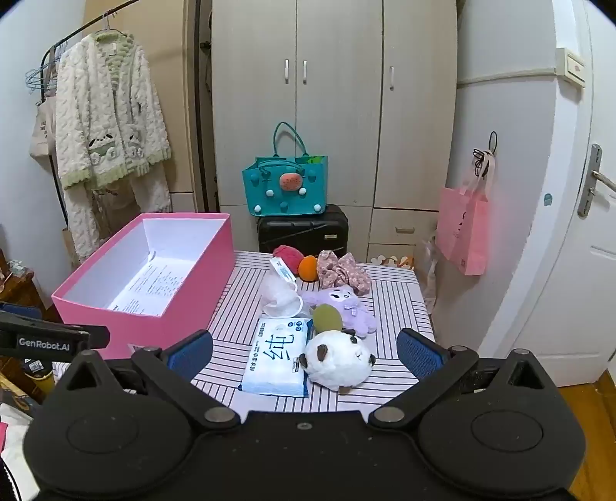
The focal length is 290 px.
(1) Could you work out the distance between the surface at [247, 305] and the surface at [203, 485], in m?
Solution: 0.427 meters
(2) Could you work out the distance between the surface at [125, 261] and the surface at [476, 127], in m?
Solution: 1.197 meters
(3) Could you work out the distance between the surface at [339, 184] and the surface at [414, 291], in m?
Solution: 0.786 meters
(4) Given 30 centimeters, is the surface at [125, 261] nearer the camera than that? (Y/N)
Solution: N
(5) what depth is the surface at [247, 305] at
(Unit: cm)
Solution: 46.0 centimeters
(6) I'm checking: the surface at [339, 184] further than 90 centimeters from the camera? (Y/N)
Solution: Y
